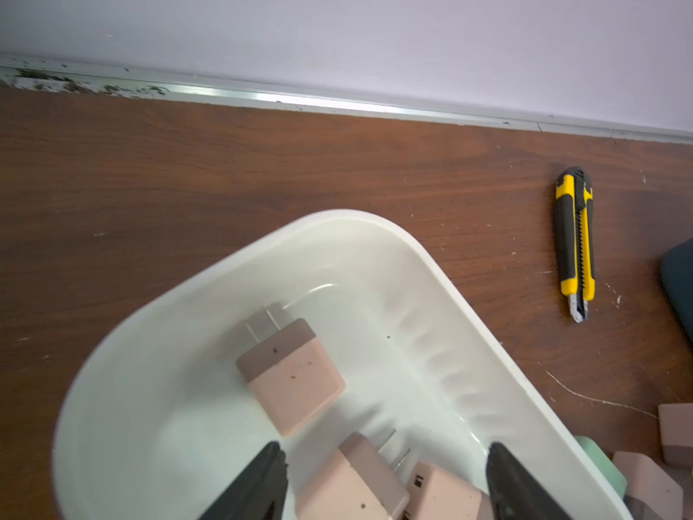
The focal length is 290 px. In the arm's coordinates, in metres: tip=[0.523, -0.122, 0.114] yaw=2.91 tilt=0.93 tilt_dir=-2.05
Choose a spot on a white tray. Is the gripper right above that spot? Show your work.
White tray: at (155, 383)
Spot straight below the gripper: (335, 437)
Offset right in the image ≈ -0.088 m
Offset up in the image ≈ 0.023 m
Image right, in the arm's axes = (cos(yaw), sin(yaw)) = (cos(2.91), sin(2.91)) = (-0.973, 0.230)
Image up, in the arm's axes = (-sin(yaw), cos(yaw)) = (-0.230, -0.973)
Move = offset right × image right + offset up × image up = -0.088 × (-0.973, 0.230) + 0.023 × (-0.230, -0.973) = (0.080, -0.043) m
Goal = tip + move = (0.523, -0.122) + (0.080, -0.043) = (0.603, -0.165) m
Distance to move = √(0.080² + (-0.043)²) = 0.091 m
Lined up (within 0.02 m)? 0.091 ≥ 0.02, so no
